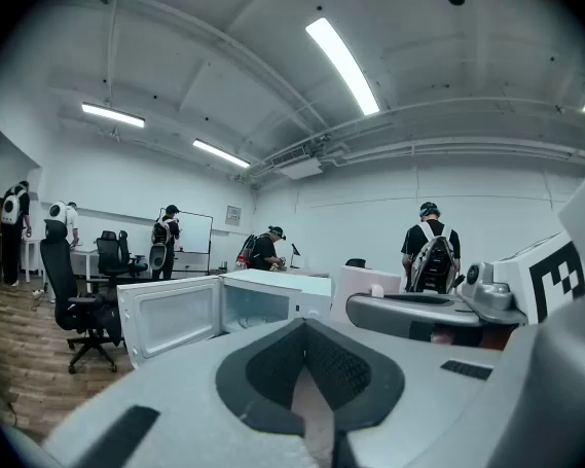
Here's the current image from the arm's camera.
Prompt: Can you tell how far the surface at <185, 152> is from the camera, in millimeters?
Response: 3154

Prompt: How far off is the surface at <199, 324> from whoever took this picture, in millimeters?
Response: 479

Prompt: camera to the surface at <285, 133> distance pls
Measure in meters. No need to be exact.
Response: 2.95

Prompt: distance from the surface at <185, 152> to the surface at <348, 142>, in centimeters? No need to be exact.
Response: 365

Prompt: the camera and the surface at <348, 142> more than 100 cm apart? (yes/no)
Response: Yes

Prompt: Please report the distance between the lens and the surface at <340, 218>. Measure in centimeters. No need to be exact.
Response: 298

